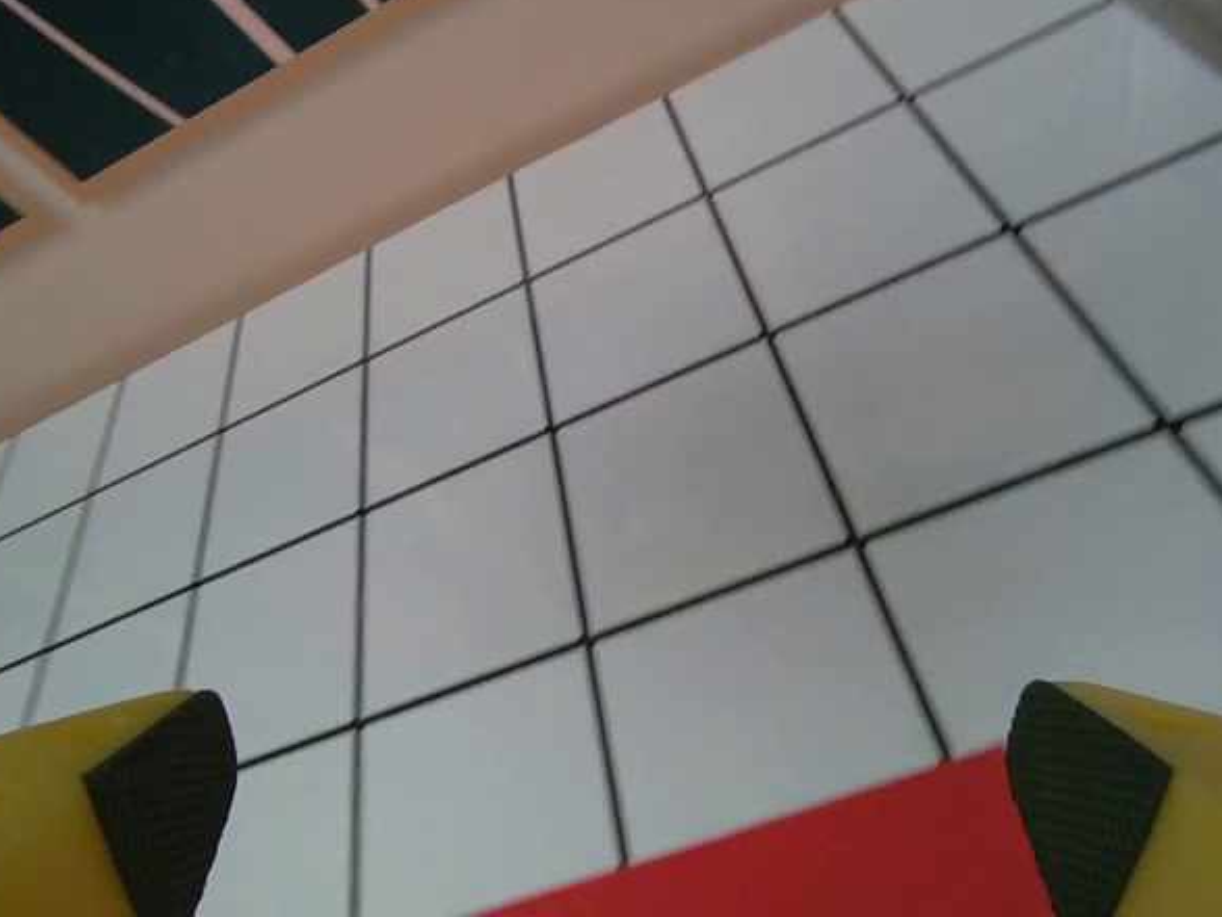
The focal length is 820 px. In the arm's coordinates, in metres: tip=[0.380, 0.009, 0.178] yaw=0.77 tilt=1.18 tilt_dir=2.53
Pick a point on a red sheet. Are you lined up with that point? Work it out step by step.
Red sheet: at (832, 857)
Spot straight below the gripper: below the image
Error right in the image: about -0.012 m
Error up in the image: about 0.017 m
Image right, in the arm's axes = (cos(yaw), sin(yaw)) = (cos(0.77), sin(0.77)) = (0.718, 0.696)
Image up, in the arm's axes = (-sin(yaw), cos(yaw)) = (-0.696, 0.718)
Move = error right * image right + error up * image up = -0.012 * (0.718, 0.696) + 0.017 * (-0.696, 0.718) = (-0.020, 0.004) m
Target = tip + move = (0.380, 0.009) + (-0.020, 0.004) = (0.360, 0.013) m
Length of the move = sqrt((-0.020)^2 + 0.004^2) = 0.02040 m
Lined up (within 0.02 m)? 0.02040 >= 0.02, so no
